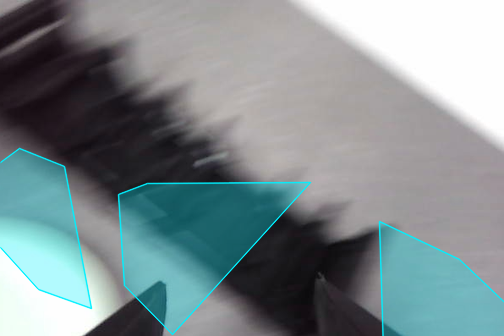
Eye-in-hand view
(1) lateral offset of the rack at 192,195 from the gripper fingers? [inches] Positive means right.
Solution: -1.9
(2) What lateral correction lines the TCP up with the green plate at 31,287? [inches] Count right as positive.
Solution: -7.0
